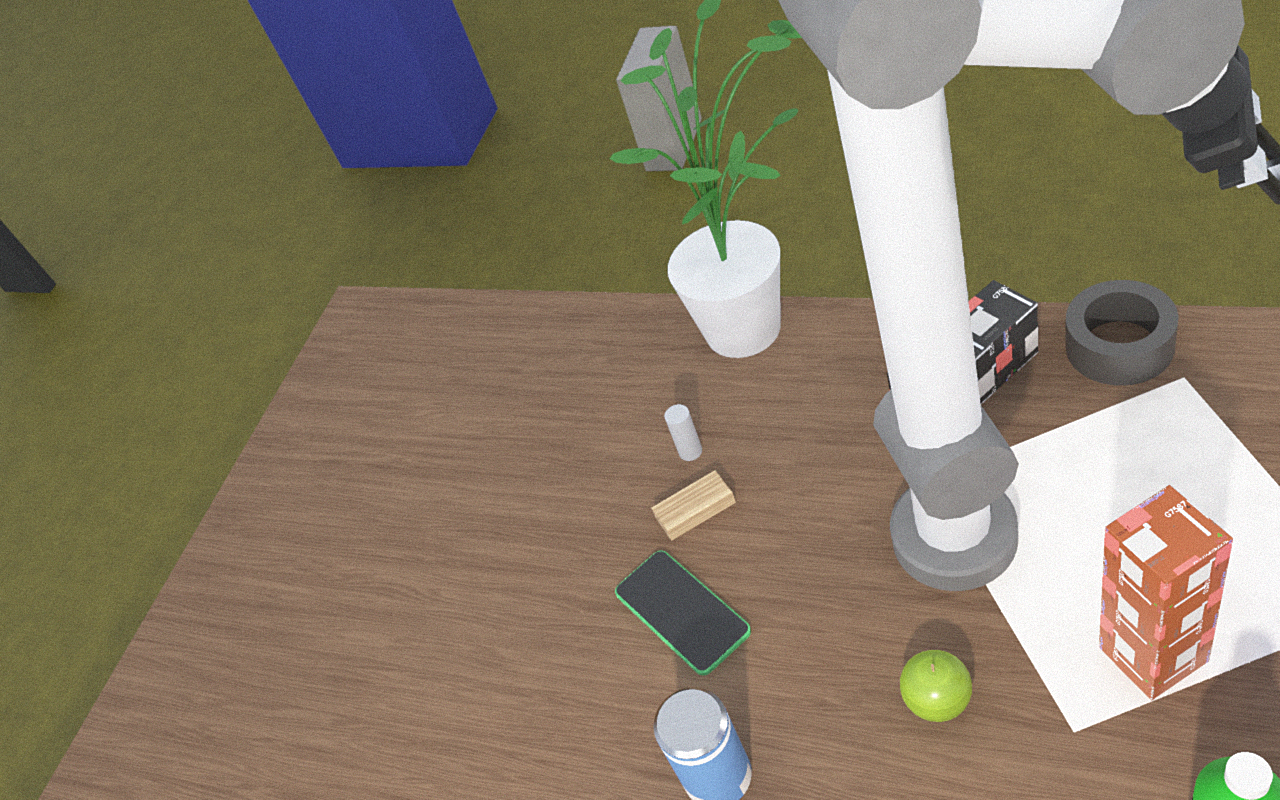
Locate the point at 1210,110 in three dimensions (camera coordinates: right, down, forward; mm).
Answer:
(416, -211, 870)

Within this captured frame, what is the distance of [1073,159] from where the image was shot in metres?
2.507

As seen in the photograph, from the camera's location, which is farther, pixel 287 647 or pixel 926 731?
pixel 287 647

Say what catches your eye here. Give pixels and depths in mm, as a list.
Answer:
- block (693, 505): 1313 mm

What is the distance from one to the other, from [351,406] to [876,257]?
0.901 m

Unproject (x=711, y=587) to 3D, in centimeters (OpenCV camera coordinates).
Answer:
(7.6, 19.9, 126.5)

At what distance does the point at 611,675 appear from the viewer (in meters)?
1.229

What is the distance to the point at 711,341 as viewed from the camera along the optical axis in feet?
4.787

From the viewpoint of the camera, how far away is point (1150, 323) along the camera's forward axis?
131.9 cm

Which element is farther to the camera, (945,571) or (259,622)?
(259,622)

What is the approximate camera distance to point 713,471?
133.6 centimetres

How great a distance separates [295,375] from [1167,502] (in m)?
1.150

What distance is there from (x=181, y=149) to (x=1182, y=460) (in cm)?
306.9

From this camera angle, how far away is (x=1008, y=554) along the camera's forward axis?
117.0 cm

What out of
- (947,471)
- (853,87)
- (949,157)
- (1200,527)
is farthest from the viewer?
(947,471)

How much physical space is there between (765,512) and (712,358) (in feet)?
0.811

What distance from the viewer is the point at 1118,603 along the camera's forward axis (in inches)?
40.17

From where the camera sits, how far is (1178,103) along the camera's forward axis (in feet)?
2.715
